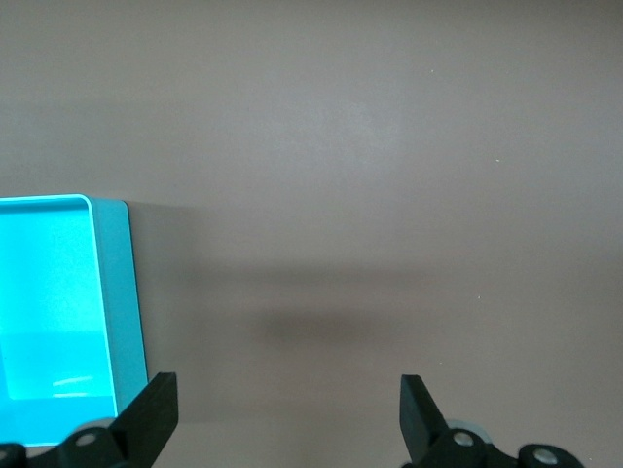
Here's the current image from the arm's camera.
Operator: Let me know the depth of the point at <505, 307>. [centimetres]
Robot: around 54.8 cm
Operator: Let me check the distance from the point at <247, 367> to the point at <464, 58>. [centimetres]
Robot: around 53.6 cm
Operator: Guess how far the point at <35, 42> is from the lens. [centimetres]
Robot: around 51.7 cm
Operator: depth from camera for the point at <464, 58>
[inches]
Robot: around 19.9 in
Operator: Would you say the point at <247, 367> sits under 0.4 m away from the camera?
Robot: no
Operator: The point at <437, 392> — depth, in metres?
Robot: around 0.568 m
